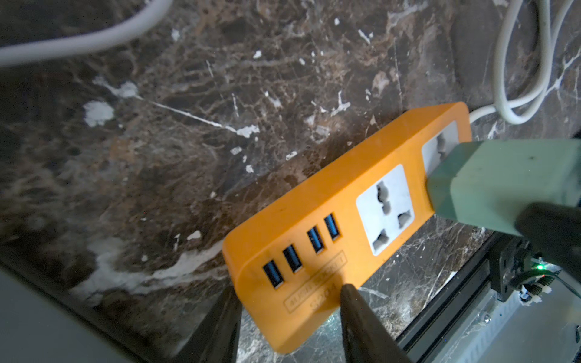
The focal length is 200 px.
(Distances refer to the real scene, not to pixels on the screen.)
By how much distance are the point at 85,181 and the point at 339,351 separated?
0.176m

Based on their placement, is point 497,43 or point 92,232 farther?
point 497,43

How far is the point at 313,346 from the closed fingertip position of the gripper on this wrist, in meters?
0.068

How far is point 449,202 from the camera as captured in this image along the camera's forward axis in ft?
0.342

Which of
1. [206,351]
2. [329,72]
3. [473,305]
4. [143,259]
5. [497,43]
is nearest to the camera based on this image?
[206,351]

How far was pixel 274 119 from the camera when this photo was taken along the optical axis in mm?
104

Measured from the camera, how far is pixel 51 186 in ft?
0.237

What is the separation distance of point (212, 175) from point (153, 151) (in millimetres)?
25

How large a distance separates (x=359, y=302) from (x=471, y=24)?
22.1 cm

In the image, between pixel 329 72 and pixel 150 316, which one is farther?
pixel 329 72

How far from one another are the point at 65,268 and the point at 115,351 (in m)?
0.035

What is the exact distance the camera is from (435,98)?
15.7cm

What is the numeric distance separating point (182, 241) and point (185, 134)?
45mm

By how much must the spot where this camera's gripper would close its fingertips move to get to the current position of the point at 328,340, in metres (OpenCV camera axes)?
(0.028, 0.052, 0.045)

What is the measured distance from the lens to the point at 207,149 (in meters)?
0.093

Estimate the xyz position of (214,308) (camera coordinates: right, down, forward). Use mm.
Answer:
(-28, 46, 79)

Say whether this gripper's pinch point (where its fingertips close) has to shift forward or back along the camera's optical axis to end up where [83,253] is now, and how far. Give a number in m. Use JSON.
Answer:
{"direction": "back", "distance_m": 0.017}

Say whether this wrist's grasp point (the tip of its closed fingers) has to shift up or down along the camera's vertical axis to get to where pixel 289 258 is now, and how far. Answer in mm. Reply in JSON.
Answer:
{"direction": "up", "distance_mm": 21}

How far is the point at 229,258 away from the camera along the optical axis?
8.4cm

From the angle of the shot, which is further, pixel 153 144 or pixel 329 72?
pixel 329 72

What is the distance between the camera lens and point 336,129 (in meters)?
0.121

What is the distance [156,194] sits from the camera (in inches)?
3.39

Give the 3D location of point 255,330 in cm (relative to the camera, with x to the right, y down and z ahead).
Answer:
(-1.8, 7.9, 11.5)

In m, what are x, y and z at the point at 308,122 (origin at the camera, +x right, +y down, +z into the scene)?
(0.012, -0.031, 0.113)

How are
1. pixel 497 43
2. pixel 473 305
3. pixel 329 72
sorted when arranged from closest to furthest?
pixel 329 72, pixel 497 43, pixel 473 305

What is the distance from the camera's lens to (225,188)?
0.321ft
